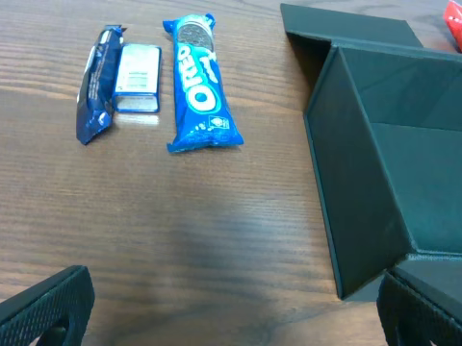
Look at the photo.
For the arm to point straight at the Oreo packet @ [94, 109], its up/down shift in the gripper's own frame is ten millimetres up.
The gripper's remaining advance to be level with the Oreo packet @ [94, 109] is one hundred seventy-one millimetres.
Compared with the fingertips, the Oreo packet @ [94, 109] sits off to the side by one hundred nine millimetres left.
